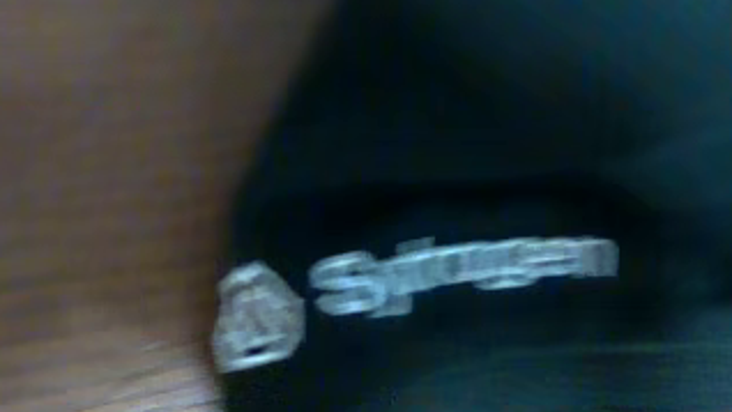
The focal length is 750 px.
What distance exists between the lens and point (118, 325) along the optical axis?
0.133 m

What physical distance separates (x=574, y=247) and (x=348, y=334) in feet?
0.144

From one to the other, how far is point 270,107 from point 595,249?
0.211 ft

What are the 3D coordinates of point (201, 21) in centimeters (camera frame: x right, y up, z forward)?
(-2.8, 3.2, 13.5)

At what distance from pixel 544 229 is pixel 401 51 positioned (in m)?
0.041

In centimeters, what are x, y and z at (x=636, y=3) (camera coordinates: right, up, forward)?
(4.8, 3.6, 12.8)

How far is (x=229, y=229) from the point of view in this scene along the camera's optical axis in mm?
136

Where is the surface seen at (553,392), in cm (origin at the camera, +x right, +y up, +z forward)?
(3.4, -3.4, 13.2)

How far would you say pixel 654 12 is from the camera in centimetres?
12.9

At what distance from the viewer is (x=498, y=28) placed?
0.132 metres

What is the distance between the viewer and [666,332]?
0.133 m

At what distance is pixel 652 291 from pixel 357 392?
57 millimetres

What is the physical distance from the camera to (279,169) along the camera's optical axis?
133mm

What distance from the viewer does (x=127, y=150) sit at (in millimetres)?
133

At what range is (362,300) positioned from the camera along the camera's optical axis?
4.89 inches

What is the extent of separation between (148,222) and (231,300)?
2.2cm

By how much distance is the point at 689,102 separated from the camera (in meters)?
0.134

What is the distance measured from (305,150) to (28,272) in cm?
5.0
